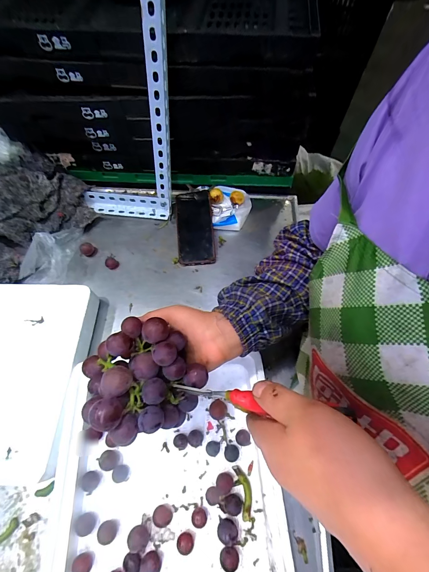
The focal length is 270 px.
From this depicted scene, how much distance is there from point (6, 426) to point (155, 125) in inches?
21.57

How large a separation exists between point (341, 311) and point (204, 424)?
0.934 feet

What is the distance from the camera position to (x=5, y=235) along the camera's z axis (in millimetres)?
542

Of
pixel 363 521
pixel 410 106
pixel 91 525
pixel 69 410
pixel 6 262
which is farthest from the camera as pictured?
pixel 6 262

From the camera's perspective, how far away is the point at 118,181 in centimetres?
63.8

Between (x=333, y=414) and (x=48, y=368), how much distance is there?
0.472 meters

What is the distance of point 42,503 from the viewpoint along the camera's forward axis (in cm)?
38.6

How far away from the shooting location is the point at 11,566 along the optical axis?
1.169ft

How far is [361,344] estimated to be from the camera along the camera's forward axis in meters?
0.219

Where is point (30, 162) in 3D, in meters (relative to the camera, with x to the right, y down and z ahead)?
(-0.399, -0.268, 0.584)

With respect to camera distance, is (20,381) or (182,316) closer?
(182,316)

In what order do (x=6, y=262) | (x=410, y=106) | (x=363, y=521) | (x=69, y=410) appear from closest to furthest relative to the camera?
1. (x=363, y=521)
2. (x=410, y=106)
3. (x=69, y=410)
4. (x=6, y=262)

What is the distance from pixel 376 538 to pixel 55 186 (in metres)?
0.711

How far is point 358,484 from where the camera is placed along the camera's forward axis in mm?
137

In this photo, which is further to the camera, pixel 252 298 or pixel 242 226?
pixel 242 226

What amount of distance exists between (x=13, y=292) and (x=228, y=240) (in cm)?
42.1

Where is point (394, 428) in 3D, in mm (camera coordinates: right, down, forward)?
(148, 117, 222)

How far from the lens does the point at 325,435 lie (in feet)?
0.522

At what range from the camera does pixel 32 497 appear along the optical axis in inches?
15.39

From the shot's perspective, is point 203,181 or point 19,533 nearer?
point 19,533

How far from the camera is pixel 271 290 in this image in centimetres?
34.5

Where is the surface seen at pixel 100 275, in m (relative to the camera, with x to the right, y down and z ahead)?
(-0.232, -0.022, 0.551)

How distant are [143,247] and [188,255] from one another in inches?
3.91
